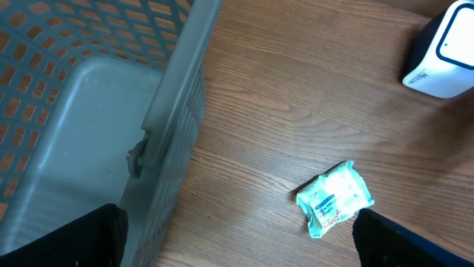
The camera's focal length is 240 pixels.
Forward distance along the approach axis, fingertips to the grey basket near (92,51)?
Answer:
approximately 33.4 cm
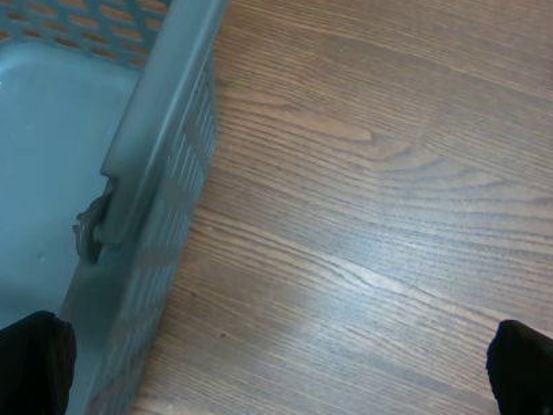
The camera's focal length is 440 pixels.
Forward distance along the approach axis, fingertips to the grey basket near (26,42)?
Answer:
approximately 34.2 cm
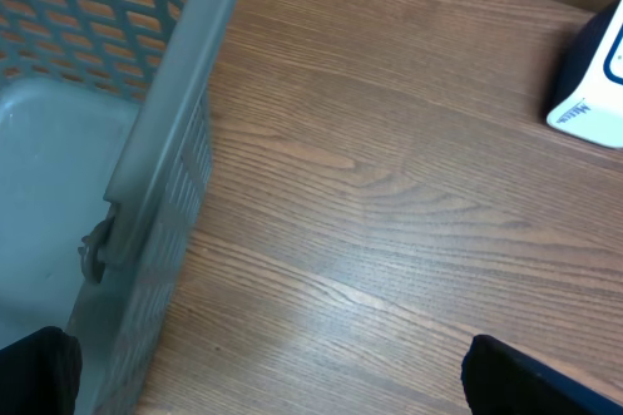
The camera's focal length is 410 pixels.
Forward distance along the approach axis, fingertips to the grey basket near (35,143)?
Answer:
approximately 31.2 cm
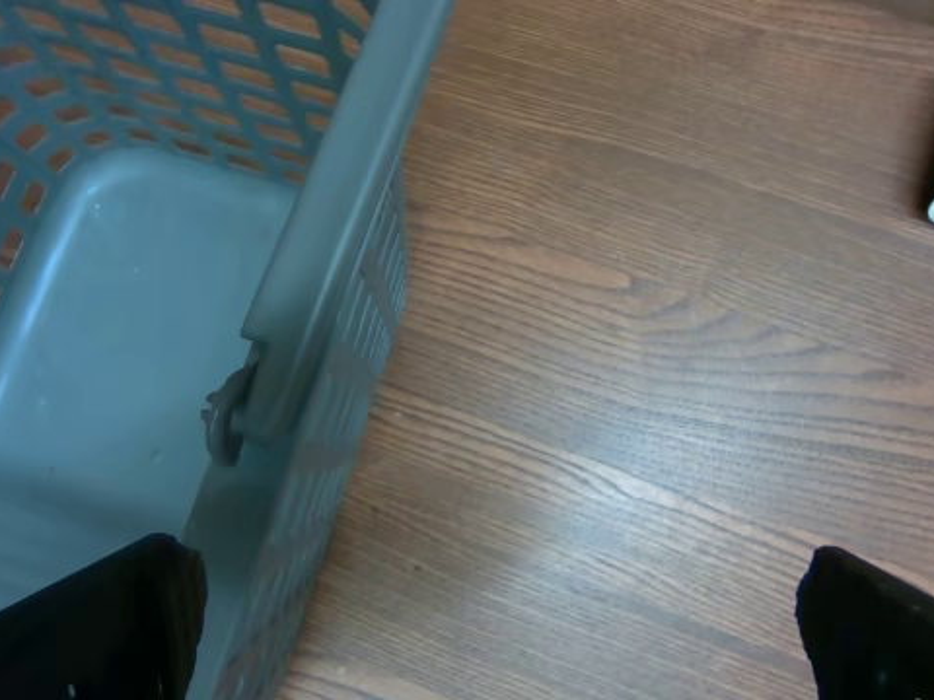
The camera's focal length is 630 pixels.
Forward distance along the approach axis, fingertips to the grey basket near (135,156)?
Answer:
approximately 34.4 cm
